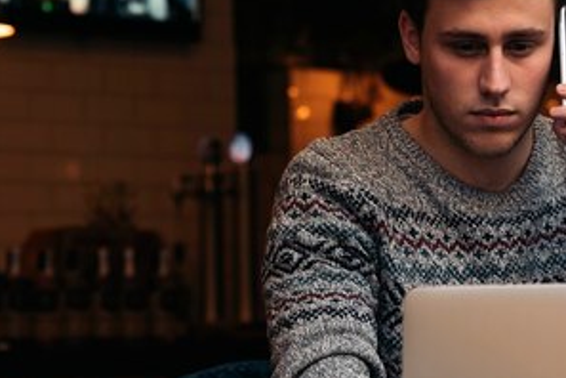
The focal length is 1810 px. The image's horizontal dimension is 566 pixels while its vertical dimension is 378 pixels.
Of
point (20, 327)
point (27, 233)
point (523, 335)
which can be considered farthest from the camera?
point (27, 233)

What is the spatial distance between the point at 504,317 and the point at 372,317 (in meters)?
0.58

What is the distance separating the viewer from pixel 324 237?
2212 millimetres

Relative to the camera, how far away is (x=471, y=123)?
7.37ft

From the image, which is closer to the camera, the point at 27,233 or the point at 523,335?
the point at 523,335

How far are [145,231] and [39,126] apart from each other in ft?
2.75

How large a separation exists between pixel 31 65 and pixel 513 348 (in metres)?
5.69

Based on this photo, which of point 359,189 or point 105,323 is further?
point 105,323

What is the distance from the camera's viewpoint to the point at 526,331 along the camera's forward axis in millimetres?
1596

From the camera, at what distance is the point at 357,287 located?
85.7 inches

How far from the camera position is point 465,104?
2236 millimetres

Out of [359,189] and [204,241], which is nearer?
[359,189]

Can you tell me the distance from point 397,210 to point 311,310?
22cm

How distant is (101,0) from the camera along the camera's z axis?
706 centimetres

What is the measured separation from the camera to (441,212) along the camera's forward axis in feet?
7.51

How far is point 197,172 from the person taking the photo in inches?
291

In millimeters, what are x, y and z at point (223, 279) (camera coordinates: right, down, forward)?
(-227, 348, 6983)

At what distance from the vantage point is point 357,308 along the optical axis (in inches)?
84.0

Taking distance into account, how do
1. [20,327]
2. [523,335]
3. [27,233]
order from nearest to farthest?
[523,335], [20,327], [27,233]

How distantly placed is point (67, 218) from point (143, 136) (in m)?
0.47

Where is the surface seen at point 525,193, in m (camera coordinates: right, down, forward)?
(0.31, 0.01, 2.33)

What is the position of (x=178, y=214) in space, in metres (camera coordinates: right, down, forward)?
(-0.42, 0.10, 7.37)

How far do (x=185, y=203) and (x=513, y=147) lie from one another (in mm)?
5138
